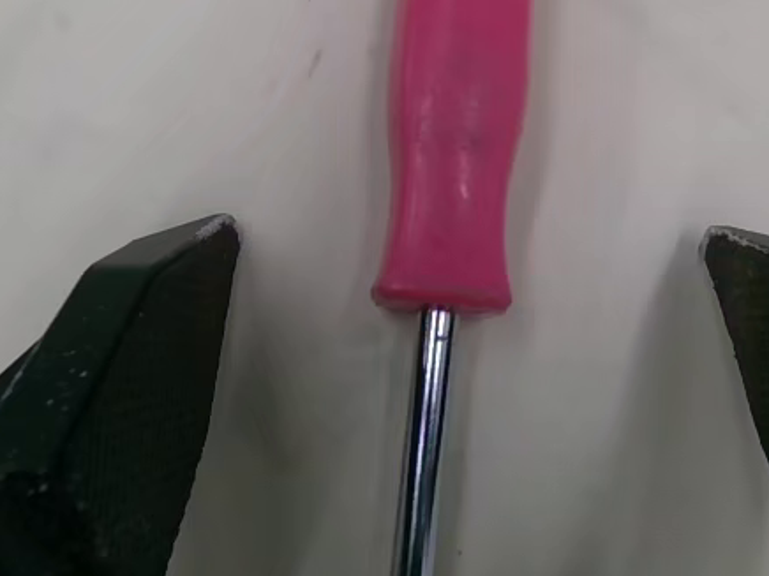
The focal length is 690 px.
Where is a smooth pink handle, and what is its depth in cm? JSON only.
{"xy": [459, 85], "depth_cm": 9.7}
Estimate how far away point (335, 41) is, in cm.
11.1
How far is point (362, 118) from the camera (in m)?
0.11
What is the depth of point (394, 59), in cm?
10.6
